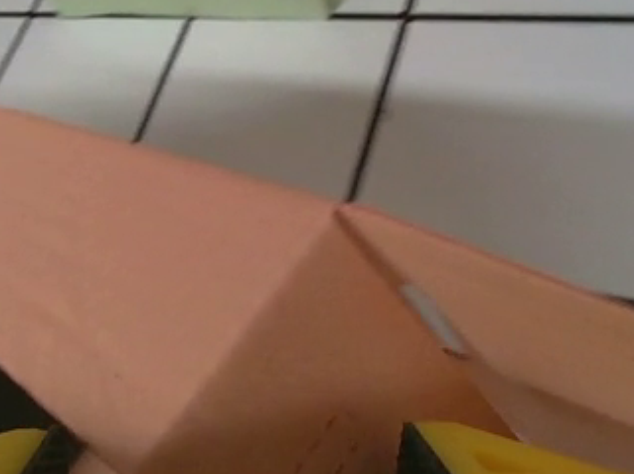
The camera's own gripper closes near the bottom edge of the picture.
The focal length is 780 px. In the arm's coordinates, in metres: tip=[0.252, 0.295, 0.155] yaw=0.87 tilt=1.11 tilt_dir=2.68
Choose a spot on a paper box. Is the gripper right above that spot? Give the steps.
Paper box: at (212, 320)
Spot straight below the gripper: (232, 468)
Error right in the image ≈ 0.005 m, after correcting for the viewing angle (in raw pixels, the point is left of the landing spot)
Error up in the image ≈ 0.013 m
Image right, in the arm's axes = (cos(yaw), sin(yaw)) = (cos(0.87), sin(0.87)) = (0.645, 0.764)
Image up, in the arm's axes = (-sin(yaw), cos(yaw)) = (-0.764, 0.645)
Move = error right × image right + error up × image up = 0.005 × (0.645, 0.764) + 0.013 × (-0.764, 0.645) = (-0.007, 0.012) m
Goal = tip + move = (0.252, 0.295) + (-0.007, 0.012) = (0.245, 0.307) m
Distance to move = √((-0.007)² + 0.012²) = 0.014 m
Lined up (within 0.02 m)? 0.014 < 0.02, so yes
